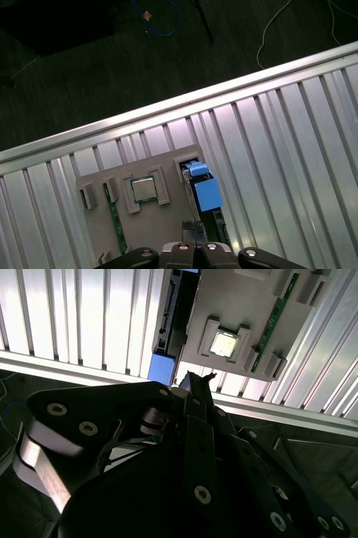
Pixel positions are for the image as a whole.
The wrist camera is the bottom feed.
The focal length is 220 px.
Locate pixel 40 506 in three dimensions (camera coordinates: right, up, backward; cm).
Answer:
(-124.6, -94.1, -198.0)

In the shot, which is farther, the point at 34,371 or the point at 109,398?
the point at 34,371

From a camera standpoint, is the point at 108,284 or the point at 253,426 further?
the point at 253,426

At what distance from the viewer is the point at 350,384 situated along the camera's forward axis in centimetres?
36.9

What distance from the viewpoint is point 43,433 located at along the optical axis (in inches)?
2.73

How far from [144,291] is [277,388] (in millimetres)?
262

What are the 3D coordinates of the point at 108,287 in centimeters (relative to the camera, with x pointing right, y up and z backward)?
(-9.7, 15.8, -30.4)

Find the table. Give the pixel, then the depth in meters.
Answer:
(84, 319), 0.328 meters

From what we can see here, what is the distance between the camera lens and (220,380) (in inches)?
14.80

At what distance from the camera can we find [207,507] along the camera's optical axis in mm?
62

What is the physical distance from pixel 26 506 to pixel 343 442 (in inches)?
103.10

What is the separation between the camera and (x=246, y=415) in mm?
411

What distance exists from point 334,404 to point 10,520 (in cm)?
278.6

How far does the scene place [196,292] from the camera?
16.5 centimetres

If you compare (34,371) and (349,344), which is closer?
(349,344)

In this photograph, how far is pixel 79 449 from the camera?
6.8 cm

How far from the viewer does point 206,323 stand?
31.6 cm

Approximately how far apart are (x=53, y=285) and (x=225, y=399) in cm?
31.6
